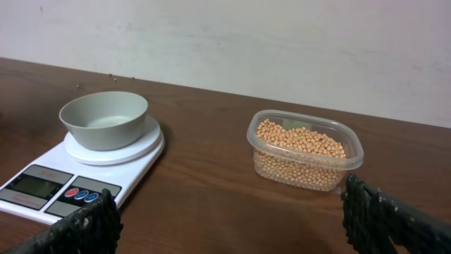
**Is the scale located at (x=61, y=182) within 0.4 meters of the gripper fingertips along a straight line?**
yep

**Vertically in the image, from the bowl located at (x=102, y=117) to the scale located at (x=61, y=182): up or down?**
down

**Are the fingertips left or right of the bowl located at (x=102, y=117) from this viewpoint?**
right

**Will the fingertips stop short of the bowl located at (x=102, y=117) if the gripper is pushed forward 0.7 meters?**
nope

